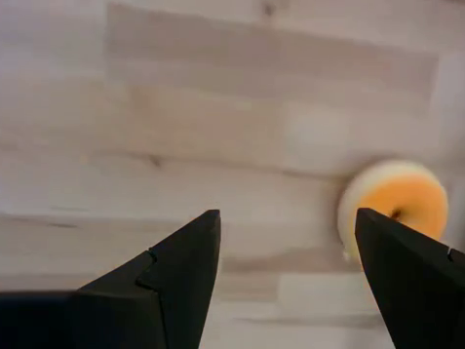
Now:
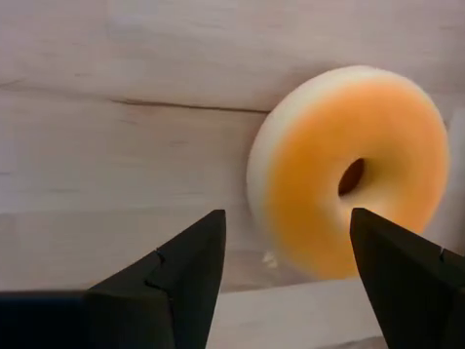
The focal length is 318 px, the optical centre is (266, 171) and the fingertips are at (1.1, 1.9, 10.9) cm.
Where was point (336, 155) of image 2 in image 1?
[384, 205]
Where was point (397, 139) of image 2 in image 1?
[417, 200]
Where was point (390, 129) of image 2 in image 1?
[413, 194]
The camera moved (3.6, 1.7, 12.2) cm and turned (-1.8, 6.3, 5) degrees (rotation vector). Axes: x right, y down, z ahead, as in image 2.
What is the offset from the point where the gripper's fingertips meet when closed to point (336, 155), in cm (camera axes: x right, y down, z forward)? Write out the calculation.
Match in image 1: (384, 205)
Lens distortion: small
Corrected for the turn = (384, 205) rotated by (1.8, -6.3, -5) degrees = (347, 185)
Disparity in y = 185 - 155 = 30 px
Pixels from centre = 185 - 171 = 14 px
Depth = (focal length * move down - pixels from centre * move ahead) / disparity = (318 * 1.7 - 14 * 12.2) / 30 = (540.6 - 170.8) / 30 = 369.8 / 30 = 12.3 cm
Right of the camera = (x - centre x) * depth / focal length = (336 - 266) * 12.3 / 318 = 2.7 cm
Down from the camera = (y - centre y) * depth / focal length = (155 - 171) * 12.3 / 318 = -0.6 cm
Offset = (right, down, depth) - fingertips = (2.7, -0.6, 12.3) - (1.1, 1.9, 10.9) = (1.6, -2.5, 1.4) cm
Between the fingers? no
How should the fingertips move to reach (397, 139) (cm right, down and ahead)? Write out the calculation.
Match in image 1: (417, 200)
Lens distortion: small
Corrected for the turn = (417, 200) rotated by (1.8, -6.3, -5) degrees = (377, 178)
Disparity in y = 178 - 139 = 39 px
Pixels from centre = 178 - 171 = 7 px
Depth = (focal length * move down - pixels from centre * move ahead) / disparity = (318 * 1.7 - 7 * 12.2) / 39 = (540.6 - 85.4) / 39 = 455.2 / 39 = 11.7 cm
Right of the camera = (x - centre x) * depth / focal length = (397 - 266) * 11.7 / 318 = 4.8 cm
Down from the camera = (y - centre y) * depth / focal length = (139 - 171) * 11.7 / 318 = -1.2 cm
Offset = (right, down, depth) - fingertips = (4.8, -1.2, 11.7) - (1.1, 1.9, 10.9) = (3.7, -3.1, 0.8) cm
Between the fingers? no
